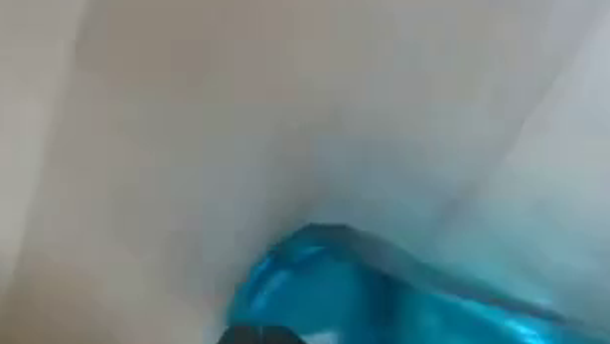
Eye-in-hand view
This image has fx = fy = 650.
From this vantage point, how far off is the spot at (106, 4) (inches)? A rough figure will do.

5 in

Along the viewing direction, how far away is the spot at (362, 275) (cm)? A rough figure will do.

16 cm

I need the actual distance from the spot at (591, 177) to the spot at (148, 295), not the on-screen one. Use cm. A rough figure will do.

11 cm

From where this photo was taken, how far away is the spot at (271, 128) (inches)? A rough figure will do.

6 in

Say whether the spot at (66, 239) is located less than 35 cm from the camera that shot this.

yes

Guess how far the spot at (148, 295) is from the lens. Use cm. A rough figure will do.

16 cm

